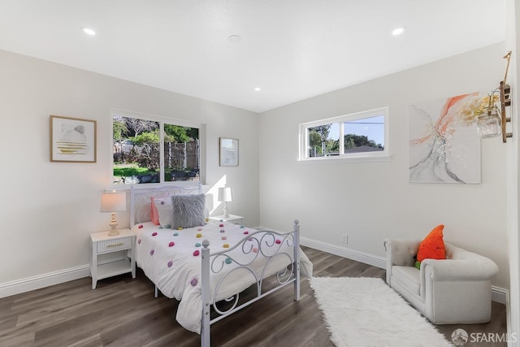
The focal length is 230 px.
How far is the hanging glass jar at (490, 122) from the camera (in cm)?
163.8
